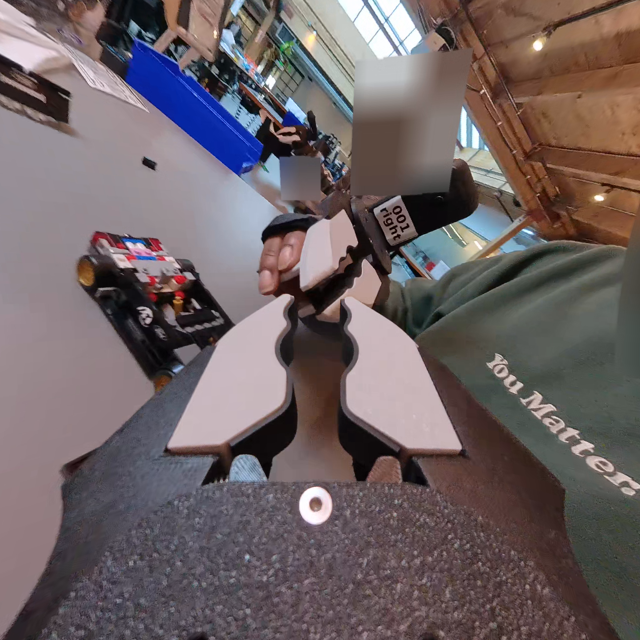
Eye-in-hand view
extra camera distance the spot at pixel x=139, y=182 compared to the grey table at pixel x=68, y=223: 0.106 meters.
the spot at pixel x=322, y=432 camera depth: 0.257 meters.
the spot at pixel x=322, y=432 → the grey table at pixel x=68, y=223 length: 0.272 meters.
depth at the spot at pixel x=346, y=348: 0.102 meters.
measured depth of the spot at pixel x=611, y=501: 0.156 meters.
